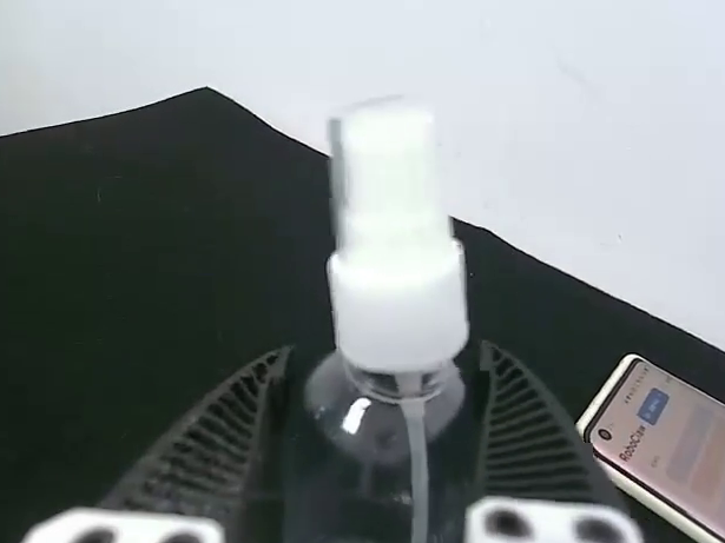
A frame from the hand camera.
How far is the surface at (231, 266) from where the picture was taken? 10.9 in
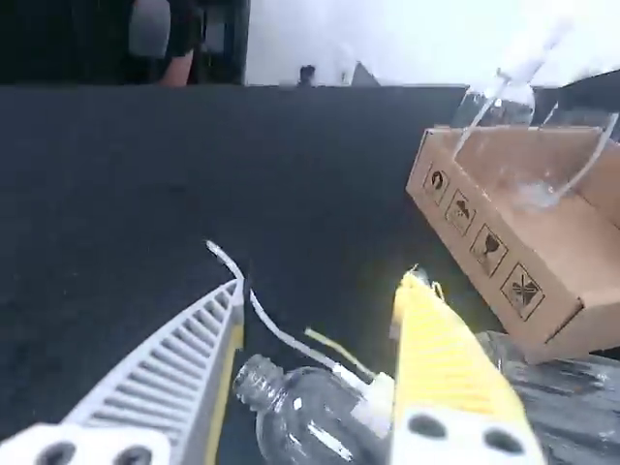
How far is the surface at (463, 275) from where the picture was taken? 11.4 in
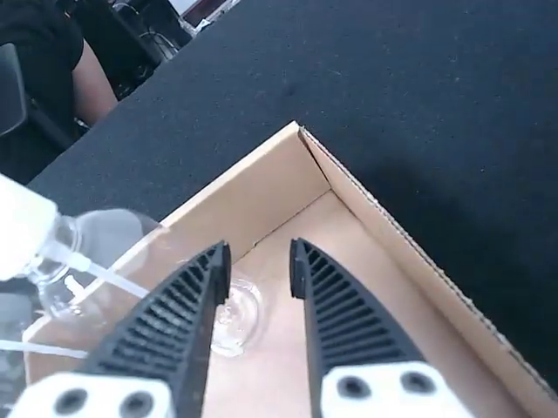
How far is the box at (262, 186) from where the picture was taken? 6.6 in
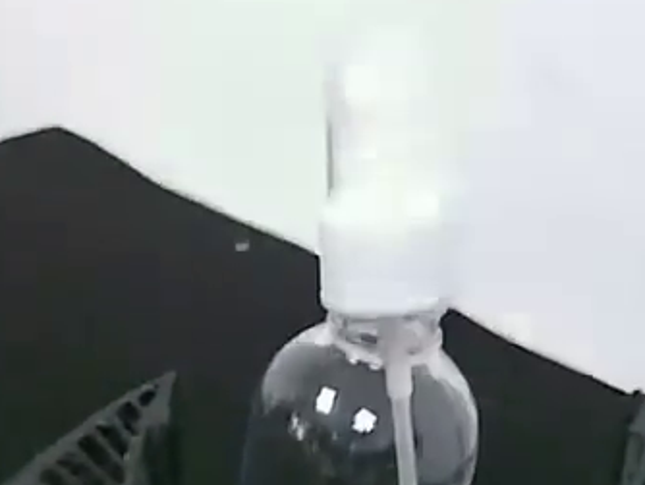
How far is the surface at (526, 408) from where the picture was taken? 13.3 in
